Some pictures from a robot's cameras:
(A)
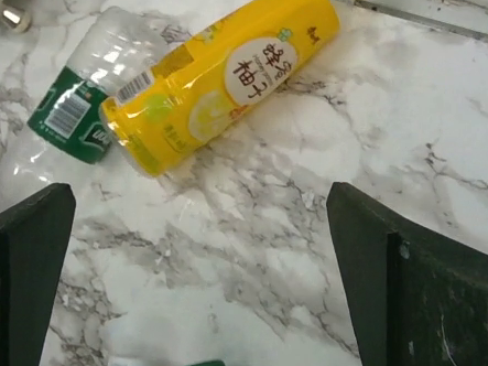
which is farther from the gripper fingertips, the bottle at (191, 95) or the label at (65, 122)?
The label.
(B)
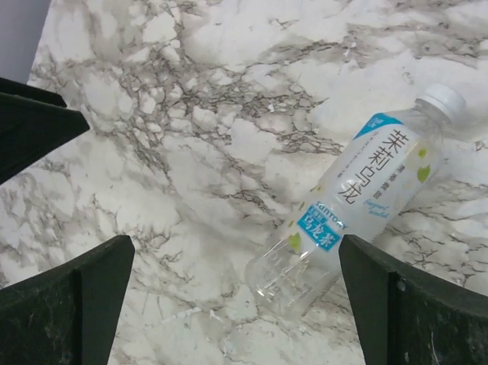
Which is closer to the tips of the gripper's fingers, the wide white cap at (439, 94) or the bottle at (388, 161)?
The bottle.
